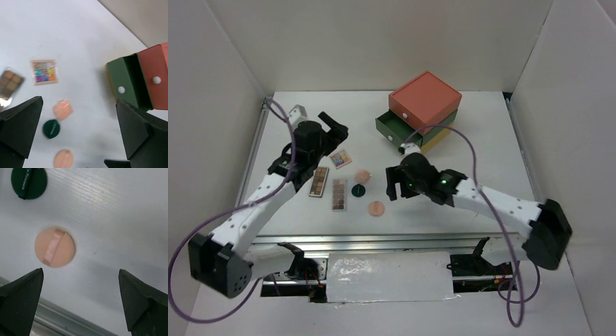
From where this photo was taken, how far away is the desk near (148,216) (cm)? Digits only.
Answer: 20.4
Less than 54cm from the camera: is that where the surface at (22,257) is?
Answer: Yep
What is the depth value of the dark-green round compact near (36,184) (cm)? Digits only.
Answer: 21.9
